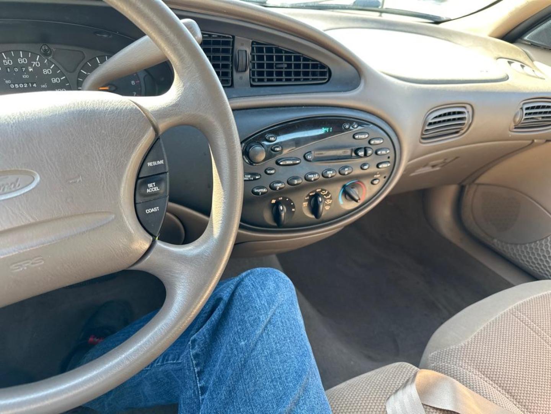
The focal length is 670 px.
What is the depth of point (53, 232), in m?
0.838
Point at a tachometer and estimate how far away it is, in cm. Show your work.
Location: (114, 85)
Opposite edges: (81, 68), (141, 90)
Span in pixels = √((141 − 81)² + (90 − 68)²) = 64 px
Actual span ≈ 9.9 cm
Depth = focal length × actual span / span in pixels = 670 × 9.9 / 64 = 103.6 cm
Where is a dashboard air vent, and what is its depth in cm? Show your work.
Location: (284, 66)
Opposite edges: (250, 61), (329, 75)
Span in pixels = √((329 − 250)² + (75 − 61)²) = 80 px
Actual span ≈ 13.3 cm
Depth = focal length × actual span / span in pixels = 670 × 13.3 / 80 = 111.4 cm
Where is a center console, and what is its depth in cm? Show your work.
Location: (314, 170)
Opposite edges: (244, 195), (396, 142)
Span in pixels = √((396 − 244)² + (195 − 142)²) = 161 px
Actual span ≈ 28.1 cm
Depth = focal length × actual span / span in pixels = 670 × 28.1 / 161 = 116.9 cm
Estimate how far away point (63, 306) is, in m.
1.378
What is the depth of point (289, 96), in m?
1.126
